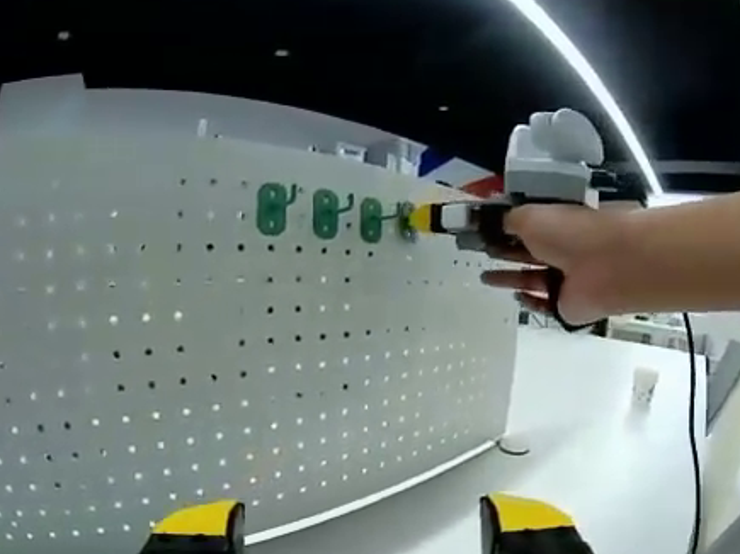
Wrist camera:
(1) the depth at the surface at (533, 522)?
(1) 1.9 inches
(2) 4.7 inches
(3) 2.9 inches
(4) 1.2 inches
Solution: (3)
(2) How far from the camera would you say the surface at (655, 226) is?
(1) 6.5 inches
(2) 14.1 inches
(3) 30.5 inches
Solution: (1)
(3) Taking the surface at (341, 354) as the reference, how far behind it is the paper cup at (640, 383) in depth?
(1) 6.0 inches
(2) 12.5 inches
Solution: (2)
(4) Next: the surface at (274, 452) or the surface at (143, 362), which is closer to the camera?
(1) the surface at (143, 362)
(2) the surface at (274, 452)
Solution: (1)
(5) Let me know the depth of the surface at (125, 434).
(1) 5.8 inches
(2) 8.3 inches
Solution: (2)
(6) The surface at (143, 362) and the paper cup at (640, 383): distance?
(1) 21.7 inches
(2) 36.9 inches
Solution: (2)
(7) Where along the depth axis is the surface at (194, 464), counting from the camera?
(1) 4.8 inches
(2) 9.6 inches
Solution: (2)
